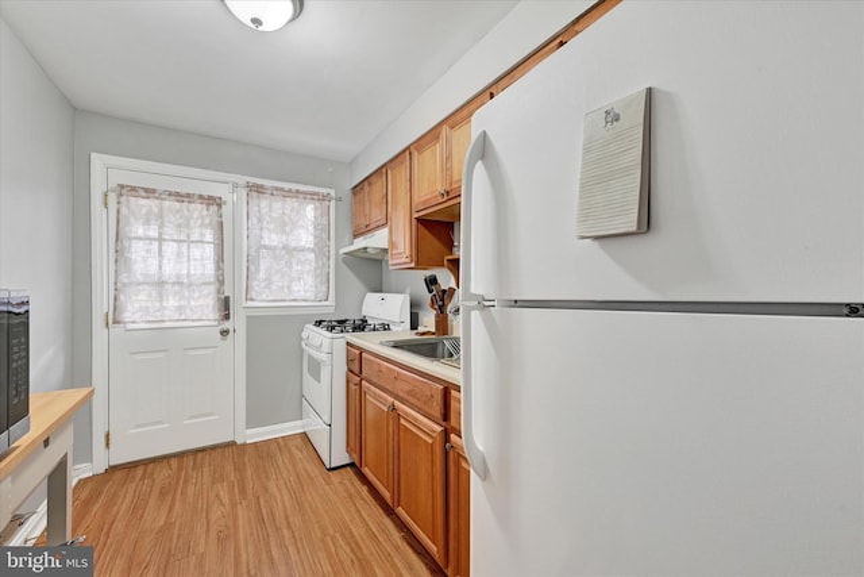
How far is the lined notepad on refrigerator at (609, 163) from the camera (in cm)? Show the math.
Endpoints: (616, 99), (614, 236)
Real size ≈ 21.3 cm
Size in pixels = √((616 - 614)² + (236 - 99)²) = 137 px
Focal length ≈ 370 px
Distance from the camera = focal length × real size / size in pixels = 370 × 21.3 / 137 = 57.5 cm
